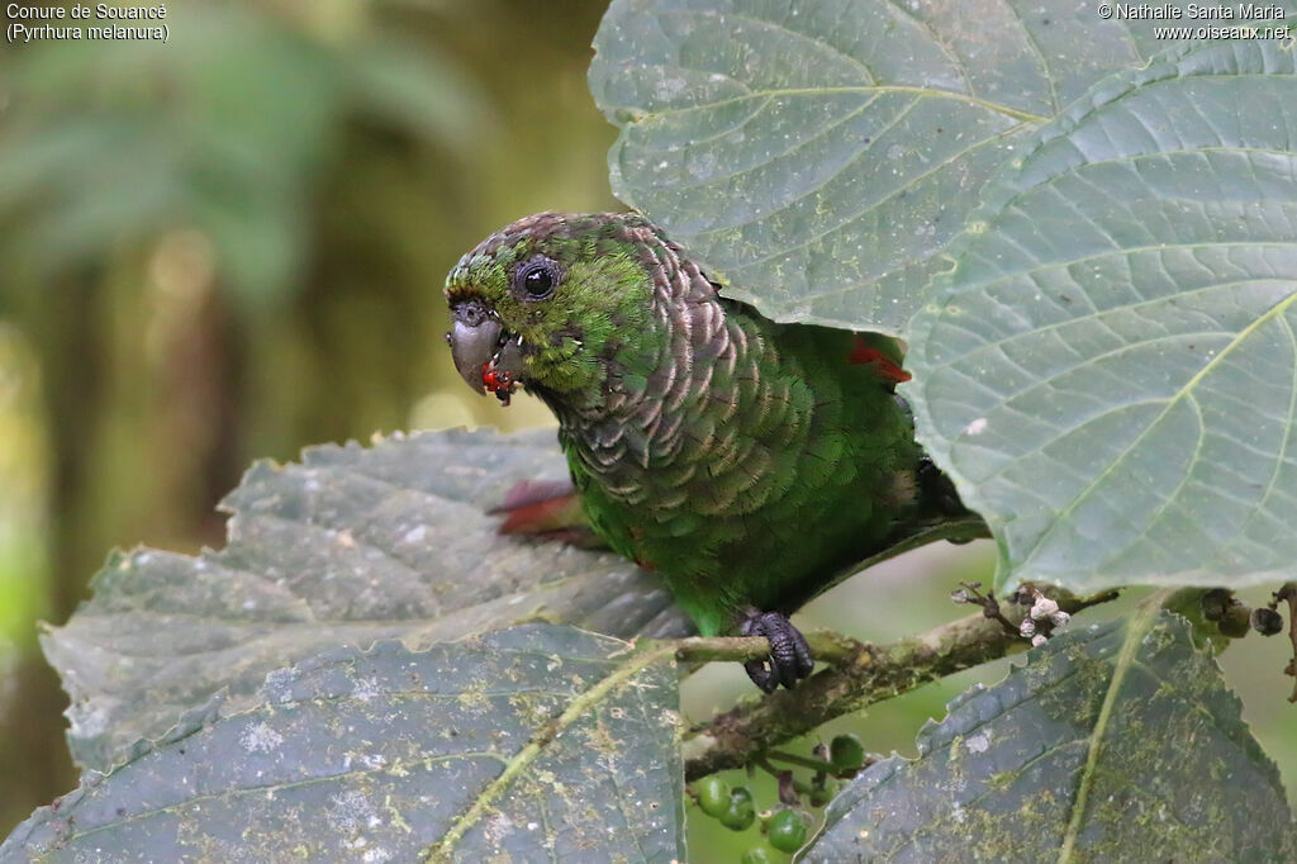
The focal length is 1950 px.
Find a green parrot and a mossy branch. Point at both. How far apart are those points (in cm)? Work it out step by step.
Green parrot: at (698, 419), depth ~ 37.0 cm
Mossy branch: at (844, 680), depth ~ 33.5 cm
Gap in the image plane ~ 5.1 cm
Depth gap = 37.0 - 33.5 = 3.5 cm
Straight-line distance = sqrt(gap in the image plane**2 + depth gap**2) = sqrt(5.1**2 + 3.5**2) = 6.2 cm
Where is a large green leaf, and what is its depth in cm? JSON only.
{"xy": [332, 580], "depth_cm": 39.0}
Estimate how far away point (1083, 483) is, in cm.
24.8
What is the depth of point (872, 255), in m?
0.300
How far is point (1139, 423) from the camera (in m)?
0.251
